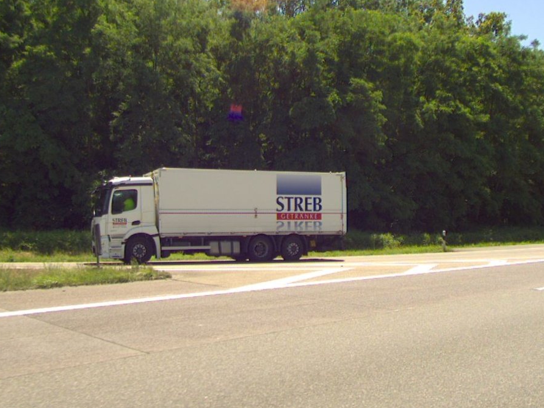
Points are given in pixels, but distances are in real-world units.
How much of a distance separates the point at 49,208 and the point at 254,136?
43.3 feet

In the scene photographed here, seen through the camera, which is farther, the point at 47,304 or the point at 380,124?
the point at 380,124

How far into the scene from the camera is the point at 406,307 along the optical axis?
1008 cm

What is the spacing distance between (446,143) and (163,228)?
26.2 m

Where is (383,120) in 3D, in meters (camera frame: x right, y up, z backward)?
(6.96, 5.06, -39.23)

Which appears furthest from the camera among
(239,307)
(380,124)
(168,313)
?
(380,124)

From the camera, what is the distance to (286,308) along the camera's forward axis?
32.6 feet

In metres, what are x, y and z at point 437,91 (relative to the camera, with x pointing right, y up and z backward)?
(11.64, 7.67, -44.45)

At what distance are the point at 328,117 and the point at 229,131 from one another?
6.07 m

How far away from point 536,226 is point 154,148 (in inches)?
1161

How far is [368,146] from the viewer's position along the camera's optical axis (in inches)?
1513

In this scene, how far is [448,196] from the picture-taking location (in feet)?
147

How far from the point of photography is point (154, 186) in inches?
827

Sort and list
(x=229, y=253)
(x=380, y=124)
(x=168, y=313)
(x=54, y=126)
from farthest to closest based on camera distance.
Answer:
(x=380, y=124) > (x=54, y=126) > (x=229, y=253) > (x=168, y=313)

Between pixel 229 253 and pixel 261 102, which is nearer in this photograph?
pixel 229 253

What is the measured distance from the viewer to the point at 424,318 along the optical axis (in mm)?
9100

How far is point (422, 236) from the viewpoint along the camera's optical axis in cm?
3651

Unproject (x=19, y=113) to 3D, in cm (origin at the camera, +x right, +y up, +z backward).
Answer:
(-1293, 445, -3013)

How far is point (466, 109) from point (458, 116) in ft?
5.99

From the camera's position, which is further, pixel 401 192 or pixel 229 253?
pixel 401 192

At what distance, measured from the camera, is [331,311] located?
9.54 m

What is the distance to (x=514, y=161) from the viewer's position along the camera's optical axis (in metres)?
45.4

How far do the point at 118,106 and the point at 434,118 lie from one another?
2046 centimetres
